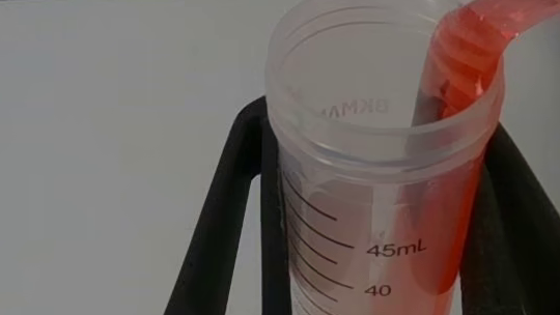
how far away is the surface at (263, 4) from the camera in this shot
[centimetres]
41.6
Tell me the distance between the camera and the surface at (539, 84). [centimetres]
39.3
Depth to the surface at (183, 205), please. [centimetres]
37.8
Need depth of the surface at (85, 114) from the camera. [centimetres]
40.0
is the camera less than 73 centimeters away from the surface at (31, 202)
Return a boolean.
true
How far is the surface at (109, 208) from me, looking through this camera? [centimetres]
38.0
